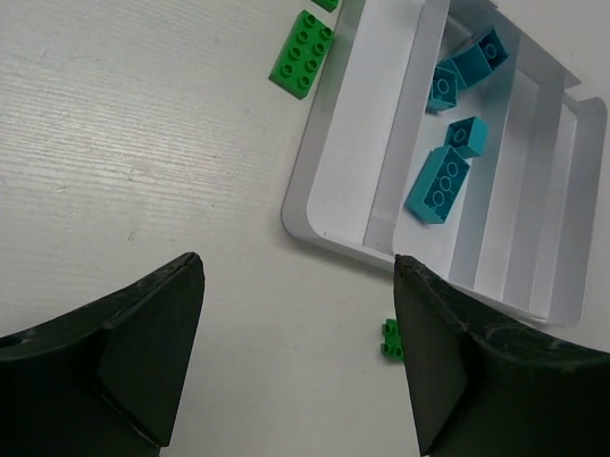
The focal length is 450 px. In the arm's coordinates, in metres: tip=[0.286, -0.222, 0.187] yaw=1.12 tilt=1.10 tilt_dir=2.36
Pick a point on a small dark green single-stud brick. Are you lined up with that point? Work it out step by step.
Small dark green single-stud brick: at (391, 349)
Spot straight below the gripper: (168, 266)
Error right in the image ≈ 0.178 m
Error up in the image ≈ -0.067 m
Image right, in the arm's axes = (cos(yaw), sin(yaw)) = (cos(1.12), sin(1.12)) = (0.436, 0.900)
Image up, in the arm's axes = (-sin(yaw), cos(yaw)) = (-0.900, 0.436)
Move = error right × image right + error up × image up = 0.178 × (0.436, 0.900) + (-0.067) × (-0.900, 0.436) = (0.138, 0.131) m
Goal = tip + move = (0.286, -0.222) + (0.138, 0.131) = (0.424, -0.091) m
Distance to move = √(0.138² + 0.131²) = 0.190 m
Lined up (within 0.02 m)? 0.190 ≥ 0.02, so no
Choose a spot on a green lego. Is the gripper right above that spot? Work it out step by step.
Green lego: at (310, 40)
Spot straight below the gripper: (168, 266)
Error right in the image ≈ 0.098 m
Error up in the image ≈ 0.178 m
Image right, in the arm's axes = (cos(yaw), sin(yaw)) = (cos(1.12), sin(1.12)) = (0.436, 0.900)
Image up, in the arm's axes = (-sin(yaw), cos(yaw)) = (-0.900, 0.436)
Move = error right × image right + error up × image up = 0.098 × (0.436, 0.900) + 0.178 × (-0.900, 0.436) = (-0.117, 0.166) m
Goal = tip + move = (0.286, -0.222) + (-0.117, 0.166) = (0.169, -0.056) m
Distance to move = √((-0.117)² + 0.166²) = 0.203 m
Lined up (within 0.02 m)? 0.203 ≥ 0.02, so no
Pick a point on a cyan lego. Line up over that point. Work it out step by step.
Cyan lego: at (441, 179)
Spot straight below the gripper: (168, 266)
Error right in the image ≈ 0.220 m
Error up in the image ≈ 0.075 m
Image right, in the arm's axes = (cos(yaw), sin(yaw)) = (cos(1.12), sin(1.12)) = (0.436, 0.900)
Image up, in the arm's axes = (-sin(yaw), cos(yaw)) = (-0.900, 0.436)
Move = error right × image right + error up × image up = 0.220 × (0.436, 0.900) + 0.075 × (-0.900, 0.436) = (0.028, 0.231) m
Goal = tip + move = (0.286, -0.222) + (0.028, 0.231) = (0.314, 0.009) m
Distance to move = √(0.028² + 0.231²) = 0.233 m
Lined up to begin with (within 0.02 m)? 0.233 ≥ 0.02, so no
